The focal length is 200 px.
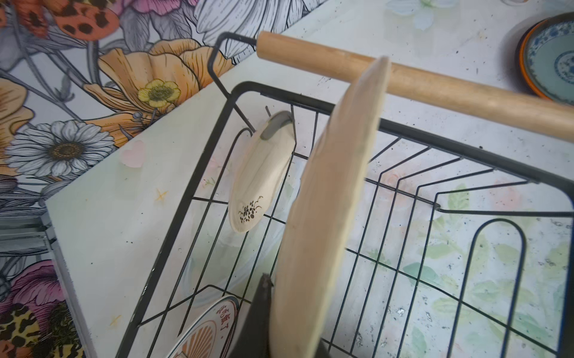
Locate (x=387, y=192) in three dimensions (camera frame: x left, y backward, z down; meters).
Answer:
(-0.165, -0.309, 0.029)

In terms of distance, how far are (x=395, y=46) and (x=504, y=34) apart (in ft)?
0.558

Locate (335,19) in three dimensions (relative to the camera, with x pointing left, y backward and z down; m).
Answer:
(-0.103, -0.370, -0.264)

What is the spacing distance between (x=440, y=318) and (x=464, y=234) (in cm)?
11.4

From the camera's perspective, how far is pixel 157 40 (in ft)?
0.894

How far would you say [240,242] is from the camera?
0.323 meters

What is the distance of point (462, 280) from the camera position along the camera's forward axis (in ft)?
0.918

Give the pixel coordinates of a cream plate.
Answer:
(329, 201)

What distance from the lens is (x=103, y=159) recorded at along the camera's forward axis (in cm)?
38.0

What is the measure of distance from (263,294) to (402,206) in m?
0.293

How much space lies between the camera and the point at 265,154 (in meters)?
0.245

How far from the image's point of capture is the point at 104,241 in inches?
13.82

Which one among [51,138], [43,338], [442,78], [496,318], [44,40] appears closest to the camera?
[442,78]

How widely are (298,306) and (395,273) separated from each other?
297 mm

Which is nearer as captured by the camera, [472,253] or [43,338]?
[472,253]

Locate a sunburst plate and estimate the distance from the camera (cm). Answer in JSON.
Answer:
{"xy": [205, 331], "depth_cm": 23.0}

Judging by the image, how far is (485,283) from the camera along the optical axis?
0.906 ft

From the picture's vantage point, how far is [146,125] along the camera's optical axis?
37.7 cm
